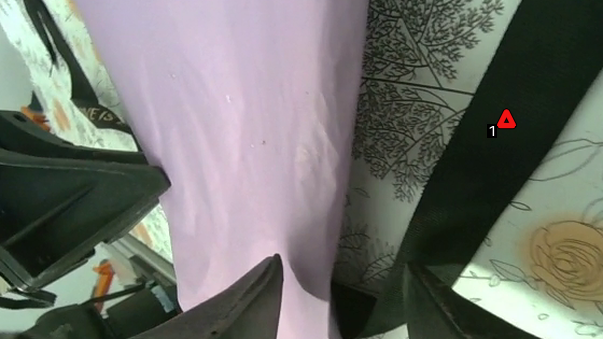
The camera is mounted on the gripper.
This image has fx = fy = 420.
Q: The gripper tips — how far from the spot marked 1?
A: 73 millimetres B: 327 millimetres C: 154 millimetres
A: A
